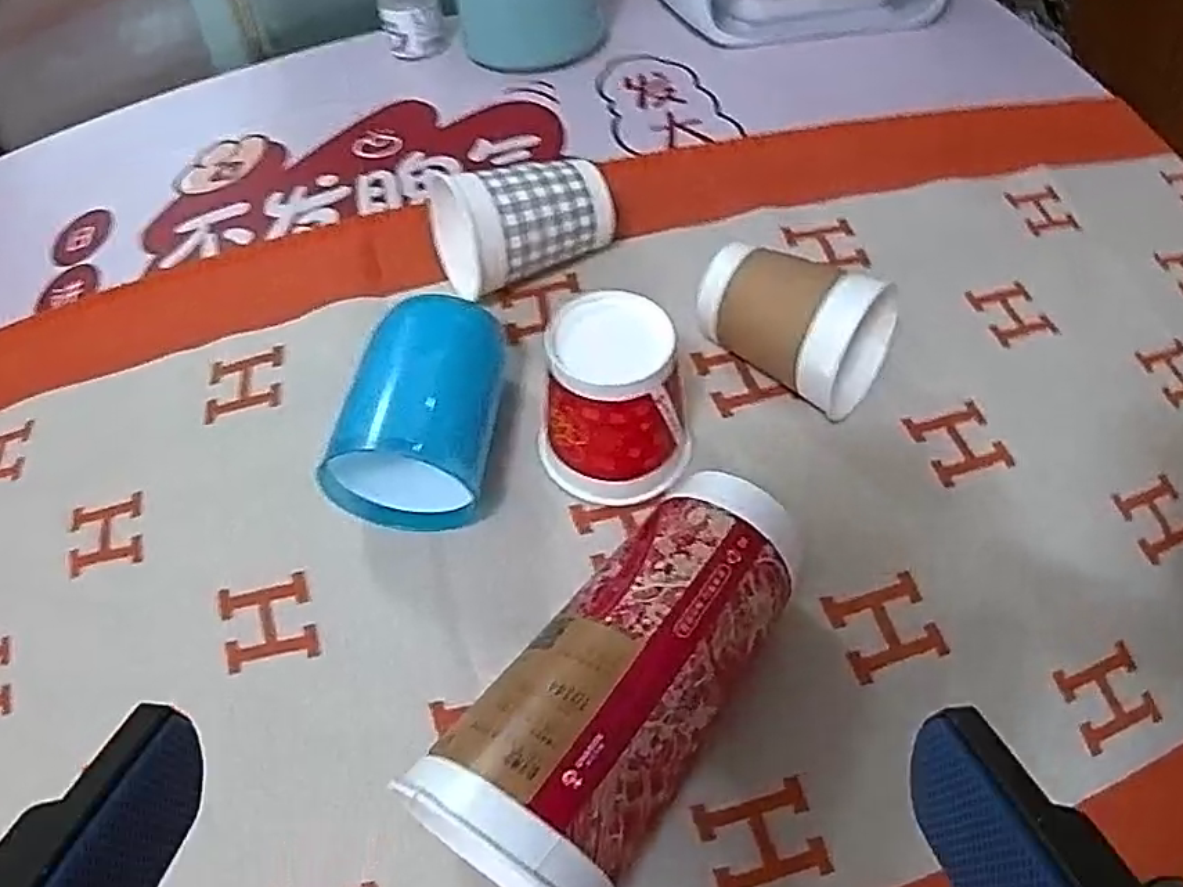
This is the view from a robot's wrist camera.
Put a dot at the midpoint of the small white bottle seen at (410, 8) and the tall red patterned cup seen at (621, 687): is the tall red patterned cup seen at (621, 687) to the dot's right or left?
right

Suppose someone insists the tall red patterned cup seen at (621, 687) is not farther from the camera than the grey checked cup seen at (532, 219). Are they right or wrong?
right

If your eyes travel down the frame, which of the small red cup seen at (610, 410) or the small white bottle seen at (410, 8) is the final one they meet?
the small red cup

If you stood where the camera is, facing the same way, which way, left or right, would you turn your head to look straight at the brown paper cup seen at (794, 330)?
right

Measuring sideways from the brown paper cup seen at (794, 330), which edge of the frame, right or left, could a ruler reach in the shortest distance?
right

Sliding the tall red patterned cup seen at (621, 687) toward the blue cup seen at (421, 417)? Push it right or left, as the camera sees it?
left

